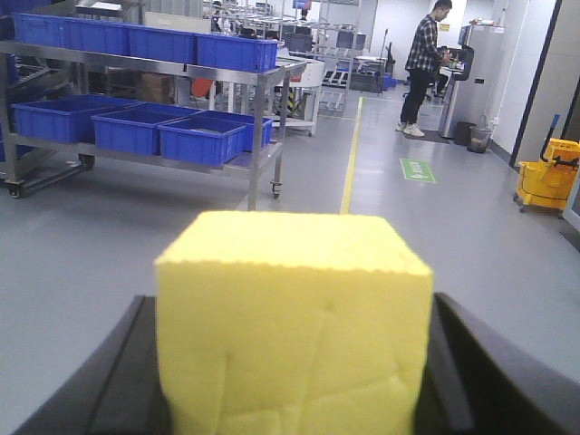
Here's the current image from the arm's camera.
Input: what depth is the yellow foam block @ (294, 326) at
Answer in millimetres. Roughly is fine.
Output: ~76 mm
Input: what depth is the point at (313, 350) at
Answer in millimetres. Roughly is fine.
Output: ~78 mm
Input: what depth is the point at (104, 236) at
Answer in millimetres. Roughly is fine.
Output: ~2373 mm
